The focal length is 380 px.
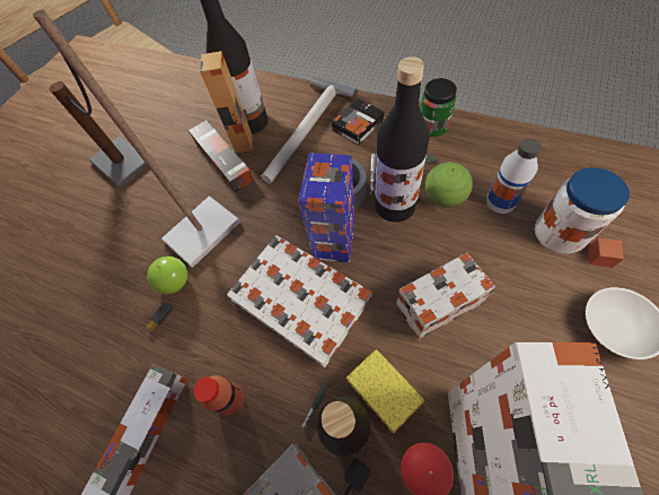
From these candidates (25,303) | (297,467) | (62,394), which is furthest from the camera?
(25,303)

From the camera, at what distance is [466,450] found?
472 mm

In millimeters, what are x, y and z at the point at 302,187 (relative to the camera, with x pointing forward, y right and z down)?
(536, -38, -85)

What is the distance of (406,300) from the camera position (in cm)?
56.4

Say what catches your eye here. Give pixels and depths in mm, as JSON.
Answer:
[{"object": "bottle", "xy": [219, 394], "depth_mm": 508}, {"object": "box", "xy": [444, 295], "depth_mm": 560}]

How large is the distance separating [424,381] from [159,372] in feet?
1.310

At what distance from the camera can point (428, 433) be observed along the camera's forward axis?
54.7 centimetres

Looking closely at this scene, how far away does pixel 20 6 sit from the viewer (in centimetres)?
114.1

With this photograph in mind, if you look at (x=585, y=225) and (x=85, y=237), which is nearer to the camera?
(x=585, y=225)

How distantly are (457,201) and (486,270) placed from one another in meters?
0.127

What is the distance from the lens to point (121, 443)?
53.6 cm

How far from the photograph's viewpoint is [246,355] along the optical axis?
2.028ft

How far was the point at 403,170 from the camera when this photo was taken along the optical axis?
0.577 m

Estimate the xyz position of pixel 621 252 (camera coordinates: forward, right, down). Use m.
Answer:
(0.612, 0.453, 0.007)

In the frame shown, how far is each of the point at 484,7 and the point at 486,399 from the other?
85.49 inches

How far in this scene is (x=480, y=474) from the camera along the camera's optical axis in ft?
1.373

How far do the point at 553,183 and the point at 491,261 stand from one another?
0.682ft
